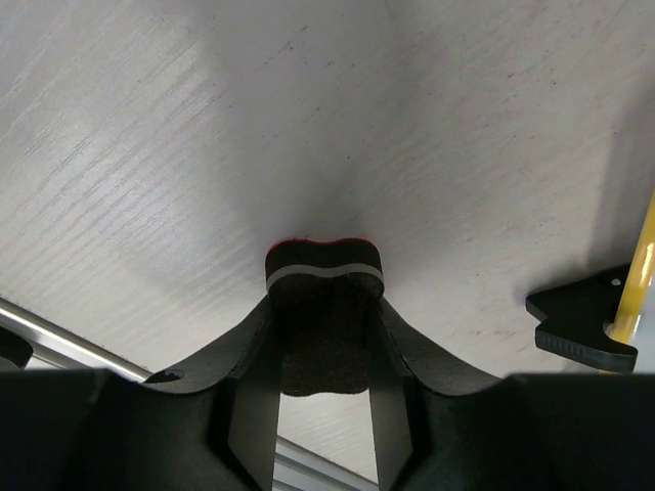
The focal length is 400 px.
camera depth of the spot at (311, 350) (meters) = 0.143
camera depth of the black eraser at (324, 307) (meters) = 0.130
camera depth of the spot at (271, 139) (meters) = 0.110
